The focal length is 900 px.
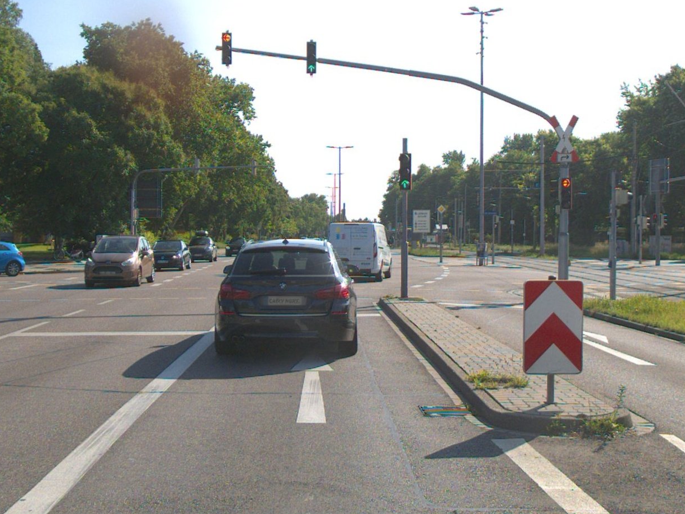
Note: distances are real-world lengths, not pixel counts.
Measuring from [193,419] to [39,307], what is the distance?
13.7 meters

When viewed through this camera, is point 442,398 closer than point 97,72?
Yes

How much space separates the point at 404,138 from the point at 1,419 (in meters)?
14.5

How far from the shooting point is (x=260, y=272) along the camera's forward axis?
10703 mm

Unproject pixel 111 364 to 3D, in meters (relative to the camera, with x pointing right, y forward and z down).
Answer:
(-2.84, 11.08, 1.26)

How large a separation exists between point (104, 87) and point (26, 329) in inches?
1665

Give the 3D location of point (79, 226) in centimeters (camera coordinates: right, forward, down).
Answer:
(-1692, 5765, -184)

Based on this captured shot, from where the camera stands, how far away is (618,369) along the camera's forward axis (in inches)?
418

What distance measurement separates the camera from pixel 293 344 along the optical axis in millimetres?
11225

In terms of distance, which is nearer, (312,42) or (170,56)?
(312,42)

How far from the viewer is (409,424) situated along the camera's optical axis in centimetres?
759

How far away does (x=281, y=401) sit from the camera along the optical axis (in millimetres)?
8396

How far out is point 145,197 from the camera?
61.5 meters

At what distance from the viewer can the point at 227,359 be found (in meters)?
11.2

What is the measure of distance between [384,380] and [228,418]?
255 cm

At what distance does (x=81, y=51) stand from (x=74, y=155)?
15004 mm

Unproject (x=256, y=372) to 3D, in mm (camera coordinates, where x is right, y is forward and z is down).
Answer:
(-988, 10340, 1255)

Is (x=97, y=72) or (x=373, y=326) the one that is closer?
(x=373, y=326)

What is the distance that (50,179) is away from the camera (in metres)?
54.1

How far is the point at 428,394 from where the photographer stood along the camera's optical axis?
345 inches

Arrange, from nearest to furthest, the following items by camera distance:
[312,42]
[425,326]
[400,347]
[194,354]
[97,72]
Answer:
[194,354] → [400,347] → [425,326] → [312,42] → [97,72]

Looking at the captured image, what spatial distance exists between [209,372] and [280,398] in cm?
188

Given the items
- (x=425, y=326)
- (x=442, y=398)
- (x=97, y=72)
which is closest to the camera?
(x=442, y=398)
